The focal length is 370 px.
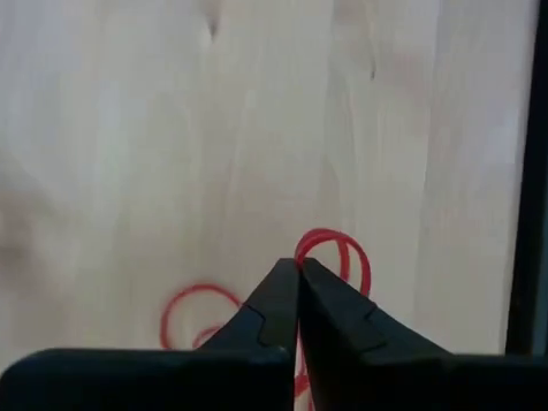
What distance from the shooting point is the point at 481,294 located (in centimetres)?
17.2

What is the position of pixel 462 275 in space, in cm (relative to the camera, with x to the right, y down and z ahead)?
(8.3, 3.1, 17.0)

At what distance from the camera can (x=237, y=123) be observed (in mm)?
150

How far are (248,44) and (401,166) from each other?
0.08 m

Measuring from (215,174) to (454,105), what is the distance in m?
0.11

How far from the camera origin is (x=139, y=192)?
14.5cm

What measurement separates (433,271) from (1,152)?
183mm

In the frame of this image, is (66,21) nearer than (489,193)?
Yes

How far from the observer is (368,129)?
0.16 m

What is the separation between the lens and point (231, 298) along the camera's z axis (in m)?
0.15

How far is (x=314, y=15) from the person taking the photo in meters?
0.15

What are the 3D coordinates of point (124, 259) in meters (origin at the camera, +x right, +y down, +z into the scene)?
(-0.059, 0.022, 0.145)

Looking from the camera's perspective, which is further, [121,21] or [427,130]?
[427,130]

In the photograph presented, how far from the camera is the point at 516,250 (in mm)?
174

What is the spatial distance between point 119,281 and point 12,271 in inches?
1.61

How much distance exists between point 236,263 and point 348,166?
6.1 centimetres

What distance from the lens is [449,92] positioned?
0.540 ft

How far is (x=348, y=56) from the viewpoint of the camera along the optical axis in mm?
156

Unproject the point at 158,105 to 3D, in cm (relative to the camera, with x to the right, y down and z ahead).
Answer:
(-4.6, -3.9, 14.4)

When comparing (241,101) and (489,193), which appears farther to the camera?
(489,193)

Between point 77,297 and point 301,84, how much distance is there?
124mm
